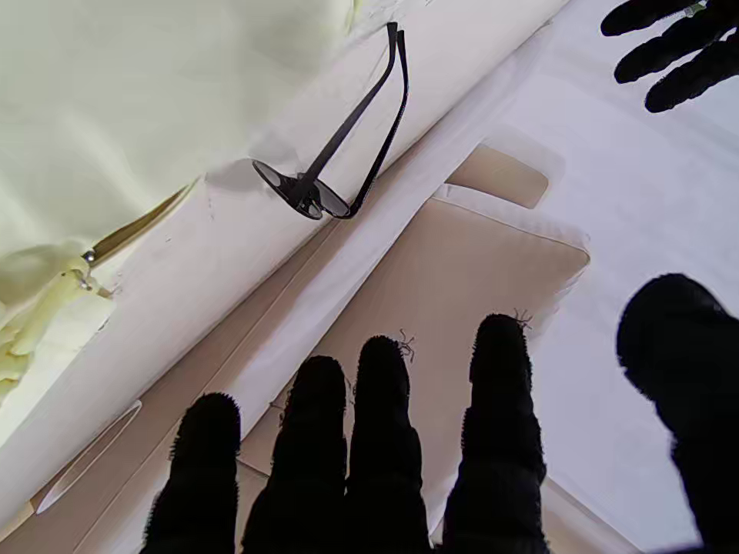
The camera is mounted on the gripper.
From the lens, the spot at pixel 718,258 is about 21.3 inches away.
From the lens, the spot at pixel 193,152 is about 8.7 inches away.
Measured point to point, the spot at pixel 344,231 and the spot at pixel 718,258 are 20.2 inches apart.
